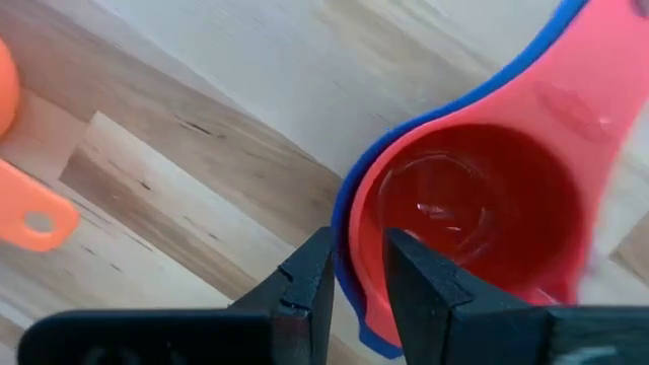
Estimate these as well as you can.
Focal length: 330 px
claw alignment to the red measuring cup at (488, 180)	right by 5.9 cm, then up by 0.6 cm
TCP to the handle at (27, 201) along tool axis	2.6 cm
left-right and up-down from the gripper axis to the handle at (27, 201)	left by 13.4 cm, then up by 0.2 cm
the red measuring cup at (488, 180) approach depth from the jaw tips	4.1 cm
